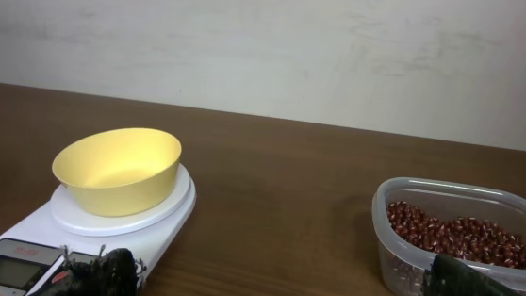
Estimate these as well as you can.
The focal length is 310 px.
Tell me the along-axis distance from the gripper's tips to the scale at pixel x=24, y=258.
5.3 inches.
left or right of the gripper, the scale?
Left.
remaining gripper advance to the bowl at pixel x=114, y=169?
9.7 inches.
Does the bowl at pixel x=114, y=169 appear on the left or right relative to the tool tip?
Left.
